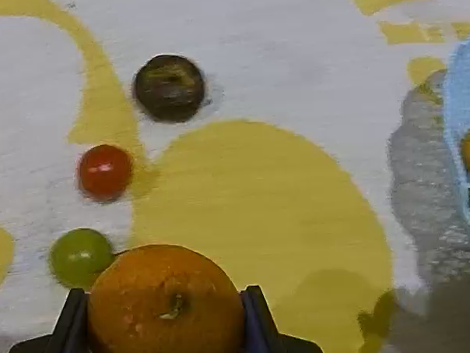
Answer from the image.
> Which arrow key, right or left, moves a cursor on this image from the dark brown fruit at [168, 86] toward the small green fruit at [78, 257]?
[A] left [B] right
A
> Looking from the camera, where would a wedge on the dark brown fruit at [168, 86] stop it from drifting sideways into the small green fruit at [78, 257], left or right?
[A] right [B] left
B
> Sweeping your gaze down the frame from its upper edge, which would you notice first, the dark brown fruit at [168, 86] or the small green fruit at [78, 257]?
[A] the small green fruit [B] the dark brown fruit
B
